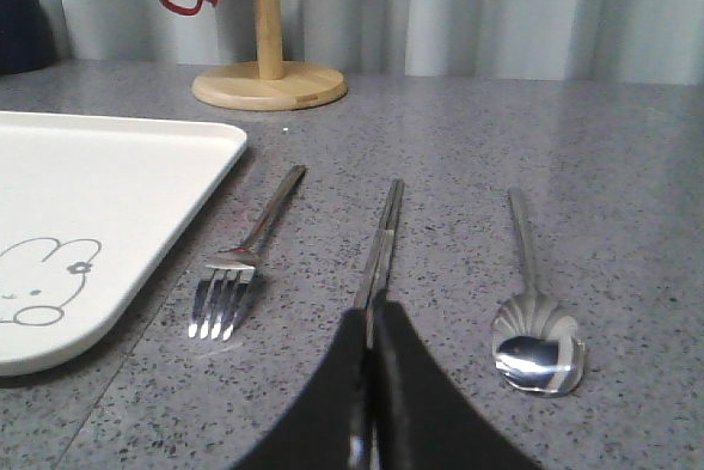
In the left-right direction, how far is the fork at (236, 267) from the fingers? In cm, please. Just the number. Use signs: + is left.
+6.6

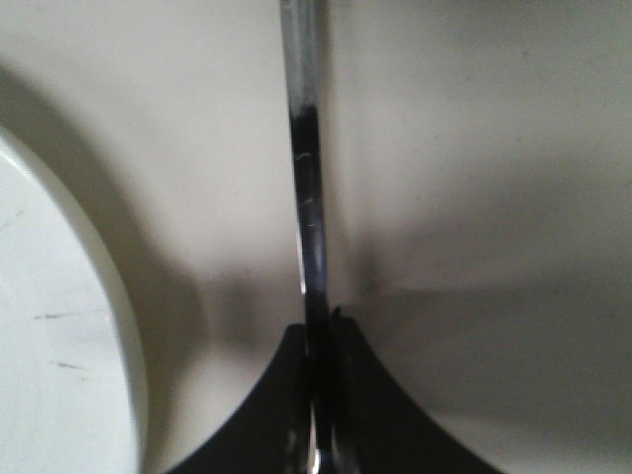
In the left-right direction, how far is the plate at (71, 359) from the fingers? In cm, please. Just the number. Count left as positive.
+7.1

